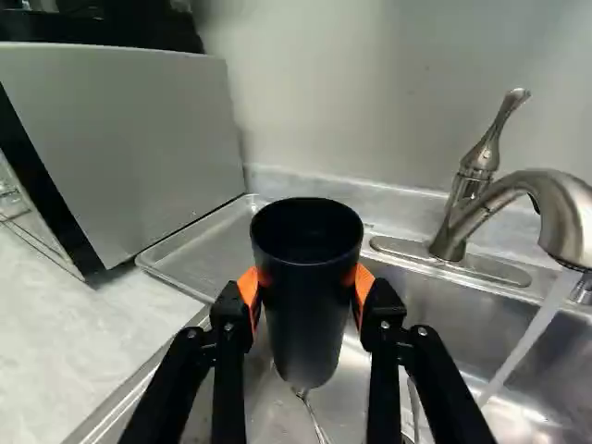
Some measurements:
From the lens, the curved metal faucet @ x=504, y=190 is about 24cm away.
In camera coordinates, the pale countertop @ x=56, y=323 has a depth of 30cm.
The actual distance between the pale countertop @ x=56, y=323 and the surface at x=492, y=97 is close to 74cm.
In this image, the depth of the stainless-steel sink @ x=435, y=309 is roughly 40cm.
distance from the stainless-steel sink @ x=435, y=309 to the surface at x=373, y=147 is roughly 34cm
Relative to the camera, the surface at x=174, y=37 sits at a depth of 38cm.
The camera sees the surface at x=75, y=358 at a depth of 26cm.
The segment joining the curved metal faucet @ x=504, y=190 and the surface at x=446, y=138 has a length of 21cm.
